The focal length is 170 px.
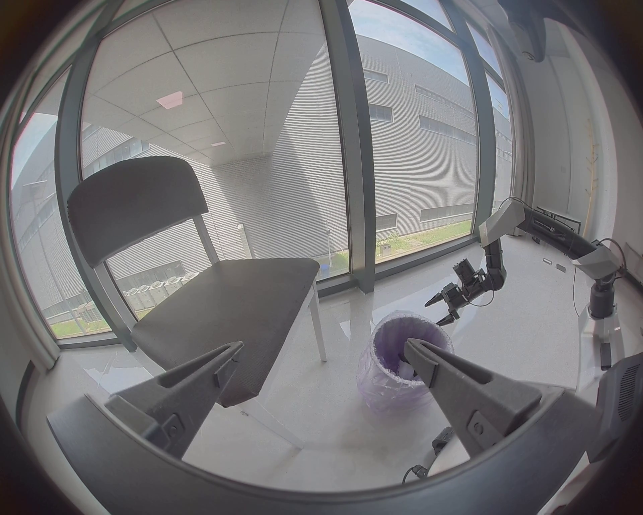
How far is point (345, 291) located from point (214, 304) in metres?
0.802

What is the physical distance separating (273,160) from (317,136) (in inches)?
9.46

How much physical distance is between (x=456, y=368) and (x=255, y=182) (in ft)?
2.775

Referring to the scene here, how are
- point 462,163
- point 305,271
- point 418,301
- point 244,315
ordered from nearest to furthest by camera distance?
point 244,315, point 305,271, point 418,301, point 462,163

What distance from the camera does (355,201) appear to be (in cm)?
81.9

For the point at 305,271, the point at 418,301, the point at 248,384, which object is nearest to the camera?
the point at 248,384

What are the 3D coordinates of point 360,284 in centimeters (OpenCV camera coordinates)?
(22.9, 15.4, 100.6)

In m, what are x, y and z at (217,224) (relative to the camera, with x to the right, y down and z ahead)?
(-0.484, -0.160, 0.725)

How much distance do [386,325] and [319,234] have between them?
0.580m

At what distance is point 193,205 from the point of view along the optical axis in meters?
0.441

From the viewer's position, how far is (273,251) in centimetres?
86.8

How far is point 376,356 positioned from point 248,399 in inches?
12.68

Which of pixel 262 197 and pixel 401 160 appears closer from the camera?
pixel 262 197

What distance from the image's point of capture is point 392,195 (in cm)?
96.2

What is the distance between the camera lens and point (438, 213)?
114.1cm

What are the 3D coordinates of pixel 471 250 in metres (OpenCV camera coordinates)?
(1.343, -0.075, 1.251)

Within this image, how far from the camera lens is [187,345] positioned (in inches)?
8.43

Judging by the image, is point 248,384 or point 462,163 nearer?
point 248,384

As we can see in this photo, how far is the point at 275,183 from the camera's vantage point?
749 mm

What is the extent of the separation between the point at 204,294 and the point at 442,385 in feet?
1.409

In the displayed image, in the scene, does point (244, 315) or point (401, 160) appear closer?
point (244, 315)

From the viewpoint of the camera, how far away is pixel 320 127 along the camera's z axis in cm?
70.4

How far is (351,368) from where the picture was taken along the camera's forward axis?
22.82 inches
